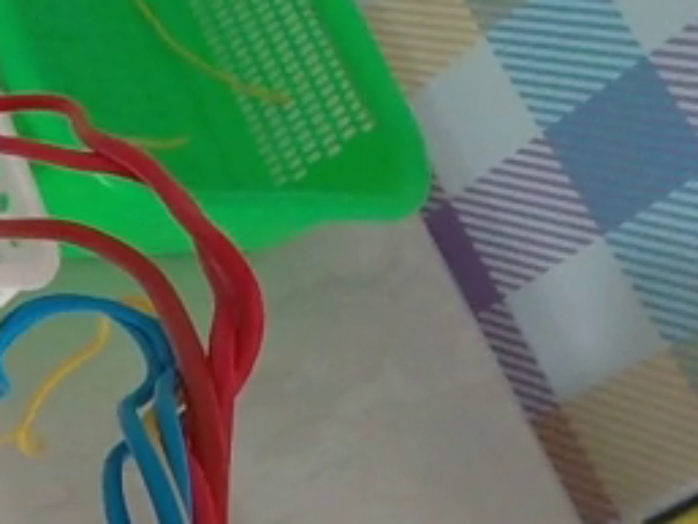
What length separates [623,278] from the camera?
0.771 meters

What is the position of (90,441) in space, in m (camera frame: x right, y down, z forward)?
(-0.111, 0.077, 0.445)

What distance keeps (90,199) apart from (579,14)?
0.481m

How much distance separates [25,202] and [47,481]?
0.389 feet

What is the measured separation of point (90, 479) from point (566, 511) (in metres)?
0.366

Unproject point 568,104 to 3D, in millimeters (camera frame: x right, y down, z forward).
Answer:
(152, -110, 792)

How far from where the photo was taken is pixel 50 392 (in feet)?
1.456

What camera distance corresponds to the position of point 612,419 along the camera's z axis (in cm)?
77.6

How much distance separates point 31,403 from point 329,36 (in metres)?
0.287

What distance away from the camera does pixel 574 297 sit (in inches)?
31.14

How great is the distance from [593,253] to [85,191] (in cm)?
46.7

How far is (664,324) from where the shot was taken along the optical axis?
756 millimetres

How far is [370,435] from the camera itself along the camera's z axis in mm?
593

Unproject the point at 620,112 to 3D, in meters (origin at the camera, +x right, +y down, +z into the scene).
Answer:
(0.182, -0.101, 0.770)

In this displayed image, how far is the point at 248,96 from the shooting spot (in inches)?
25.07

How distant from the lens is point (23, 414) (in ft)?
1.401

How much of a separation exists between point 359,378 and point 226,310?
0.498 metres

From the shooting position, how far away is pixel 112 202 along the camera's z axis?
0.407 meters
